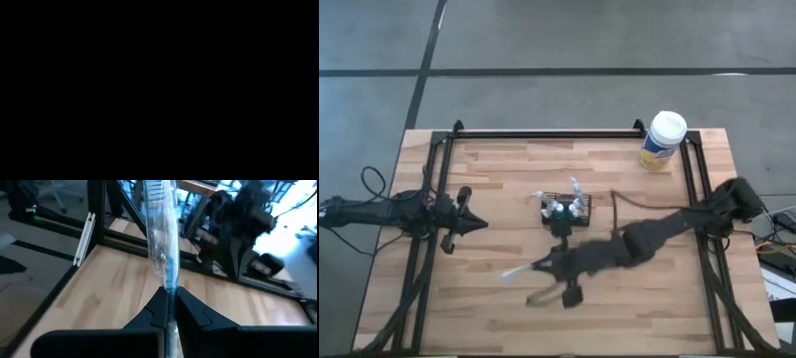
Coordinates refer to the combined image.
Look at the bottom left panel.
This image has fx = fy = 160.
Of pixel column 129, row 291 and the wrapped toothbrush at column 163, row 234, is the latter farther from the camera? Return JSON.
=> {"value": false}
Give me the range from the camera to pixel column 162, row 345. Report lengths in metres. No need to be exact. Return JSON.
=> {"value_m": 0.04}
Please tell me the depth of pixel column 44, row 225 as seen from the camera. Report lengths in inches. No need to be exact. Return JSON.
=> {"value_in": 21}
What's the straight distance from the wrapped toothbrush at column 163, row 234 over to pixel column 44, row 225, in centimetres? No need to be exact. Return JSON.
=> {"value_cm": 58}
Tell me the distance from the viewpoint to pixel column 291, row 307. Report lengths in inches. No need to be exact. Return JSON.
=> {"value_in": 20}
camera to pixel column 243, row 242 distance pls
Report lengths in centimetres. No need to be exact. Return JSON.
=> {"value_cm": 28}
